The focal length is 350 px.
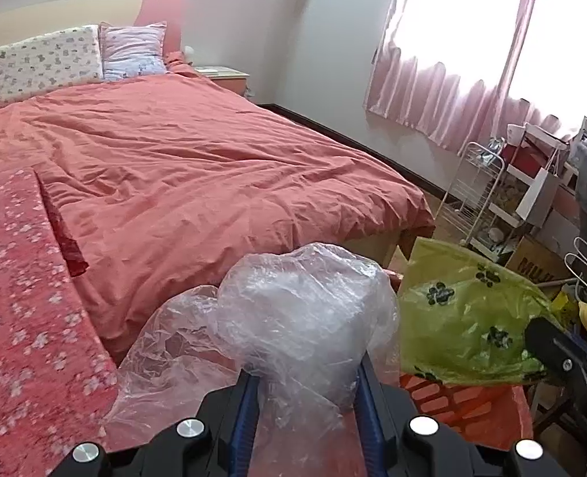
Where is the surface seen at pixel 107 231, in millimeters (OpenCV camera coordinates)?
(-377, -21, 653)

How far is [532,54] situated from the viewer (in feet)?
5.111

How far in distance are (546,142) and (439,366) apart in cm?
179.7

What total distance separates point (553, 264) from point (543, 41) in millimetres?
1338

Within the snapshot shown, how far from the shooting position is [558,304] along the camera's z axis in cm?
132.6

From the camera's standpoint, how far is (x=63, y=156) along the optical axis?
3.039 ft

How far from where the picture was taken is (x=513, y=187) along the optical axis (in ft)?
5.485

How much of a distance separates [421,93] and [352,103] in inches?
24.18

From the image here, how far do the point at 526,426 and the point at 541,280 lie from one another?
167.3 centimetres

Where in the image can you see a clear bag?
(304, 312)

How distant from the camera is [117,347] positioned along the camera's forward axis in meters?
0.521

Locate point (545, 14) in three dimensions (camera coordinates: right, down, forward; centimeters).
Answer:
(145.6, -139.6, 139.0)

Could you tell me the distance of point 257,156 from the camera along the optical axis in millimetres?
1122

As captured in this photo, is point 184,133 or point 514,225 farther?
point 514,225

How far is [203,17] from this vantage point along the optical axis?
2235 millimetres

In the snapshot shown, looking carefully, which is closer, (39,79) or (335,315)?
(335,315)

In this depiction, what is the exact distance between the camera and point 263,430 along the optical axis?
0.092 m

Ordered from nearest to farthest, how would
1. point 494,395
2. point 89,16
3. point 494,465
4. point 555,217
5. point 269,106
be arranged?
point 494,465 → point 494,395 → point 555,217 → point 89,16 → point 269,106
